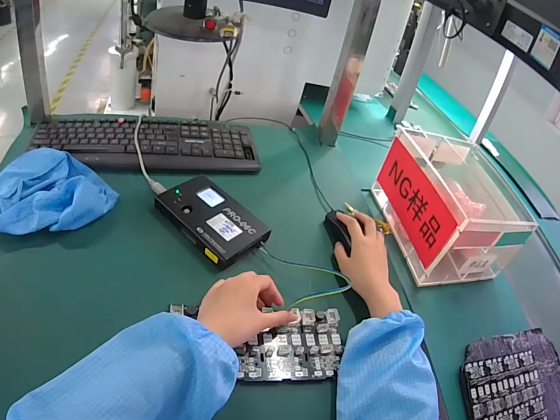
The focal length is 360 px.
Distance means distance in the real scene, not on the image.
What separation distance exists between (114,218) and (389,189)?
513 mm

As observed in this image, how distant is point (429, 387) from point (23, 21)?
834mm

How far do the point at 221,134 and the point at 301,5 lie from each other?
0.965 feet

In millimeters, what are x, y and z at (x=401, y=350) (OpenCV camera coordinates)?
(158, 164, 397)

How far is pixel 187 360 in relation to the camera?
1.030 ft

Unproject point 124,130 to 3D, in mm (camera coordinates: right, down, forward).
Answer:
(-282, -154, 607)

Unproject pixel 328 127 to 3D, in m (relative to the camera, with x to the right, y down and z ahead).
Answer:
(0.110, -0.179, 0.760)

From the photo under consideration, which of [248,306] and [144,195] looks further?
[144,195]

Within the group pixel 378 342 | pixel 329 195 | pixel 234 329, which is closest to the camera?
pixel 234 329

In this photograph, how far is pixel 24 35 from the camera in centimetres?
46.6

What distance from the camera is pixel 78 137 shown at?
1.852ft

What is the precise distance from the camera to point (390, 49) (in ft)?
3.05

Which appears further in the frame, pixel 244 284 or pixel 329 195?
pixel 329 195

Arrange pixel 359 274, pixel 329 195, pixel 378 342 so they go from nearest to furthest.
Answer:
pixel 378 342 < pixel 359 274 < pixel 329 195

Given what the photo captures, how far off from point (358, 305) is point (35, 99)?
68.4cm

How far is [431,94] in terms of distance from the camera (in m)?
1.39

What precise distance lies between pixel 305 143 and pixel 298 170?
0.11m

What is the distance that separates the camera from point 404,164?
0.64m

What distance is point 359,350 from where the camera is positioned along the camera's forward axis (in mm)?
404

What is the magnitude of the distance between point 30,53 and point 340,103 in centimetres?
62.8

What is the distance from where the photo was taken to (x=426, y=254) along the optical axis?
0.58 metres

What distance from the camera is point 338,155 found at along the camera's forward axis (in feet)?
2.57

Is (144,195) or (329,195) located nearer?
(144,195)
